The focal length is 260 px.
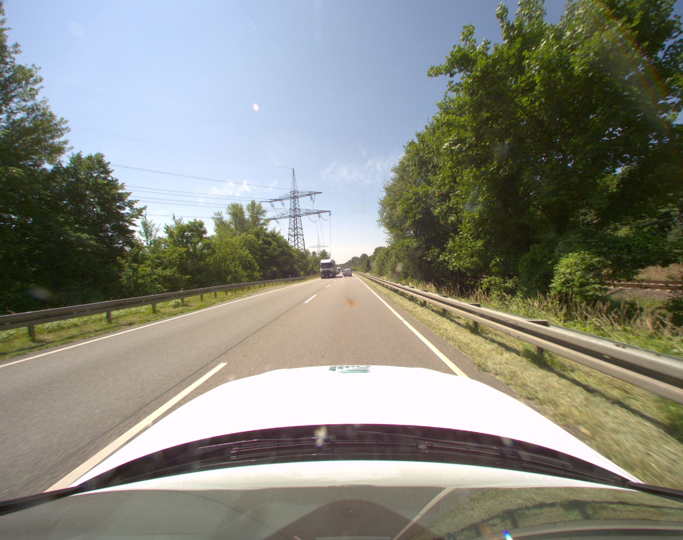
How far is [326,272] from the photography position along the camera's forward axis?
53.2m

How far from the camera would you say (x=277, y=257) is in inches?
1901

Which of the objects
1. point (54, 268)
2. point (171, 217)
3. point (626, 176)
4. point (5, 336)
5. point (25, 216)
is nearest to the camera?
point (5, 336)

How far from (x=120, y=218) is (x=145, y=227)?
732 centimetres

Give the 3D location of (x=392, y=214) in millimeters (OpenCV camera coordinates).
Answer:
(4002, -4638, 22156)

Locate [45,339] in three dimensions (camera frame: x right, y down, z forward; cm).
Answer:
(-705, 165, 600)

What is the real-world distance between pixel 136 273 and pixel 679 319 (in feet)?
73.9

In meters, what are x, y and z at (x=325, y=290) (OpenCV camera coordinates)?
(-1.58, 1.63, 19.18)

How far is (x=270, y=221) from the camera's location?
58.7 meters

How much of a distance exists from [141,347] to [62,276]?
1231cm

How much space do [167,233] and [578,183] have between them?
97.8 ft

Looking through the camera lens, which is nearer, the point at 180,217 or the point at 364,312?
the point at 364,312

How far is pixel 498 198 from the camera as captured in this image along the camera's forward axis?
10935 mm

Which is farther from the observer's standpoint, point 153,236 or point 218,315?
point 153,236

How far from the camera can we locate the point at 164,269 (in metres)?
21.3

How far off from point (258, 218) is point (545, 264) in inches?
2153

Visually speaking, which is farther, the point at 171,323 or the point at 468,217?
the point at 468,217

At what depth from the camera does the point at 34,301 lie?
42.3 ft

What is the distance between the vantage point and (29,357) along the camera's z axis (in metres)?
4.94

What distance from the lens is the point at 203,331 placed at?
665 cm

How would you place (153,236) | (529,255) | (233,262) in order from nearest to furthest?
(529,255), (153,236), (233,262)

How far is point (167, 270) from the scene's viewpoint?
71.9 ft

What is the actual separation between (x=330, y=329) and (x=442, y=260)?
36.2 ft
